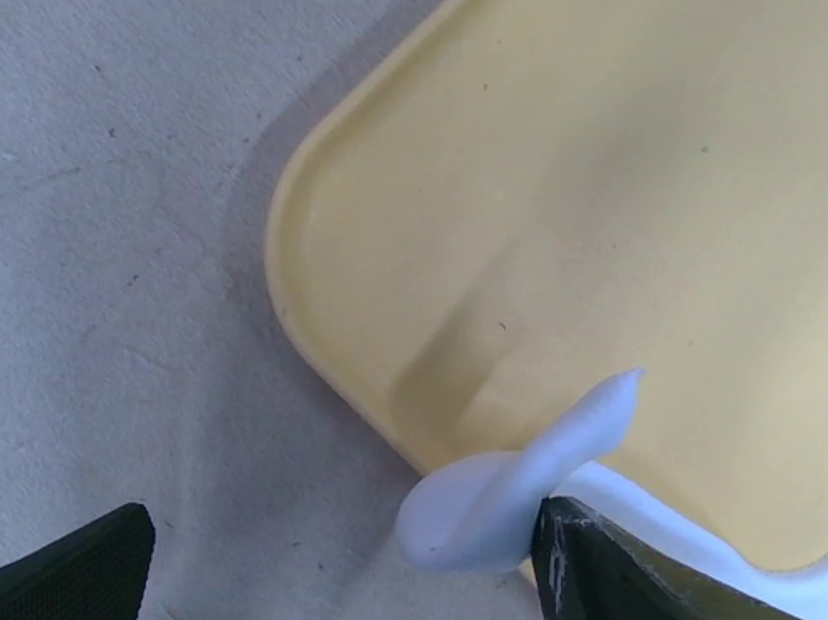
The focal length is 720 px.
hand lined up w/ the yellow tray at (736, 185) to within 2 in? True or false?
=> false
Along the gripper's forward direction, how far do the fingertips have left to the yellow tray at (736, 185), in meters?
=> 0.075 m or so.
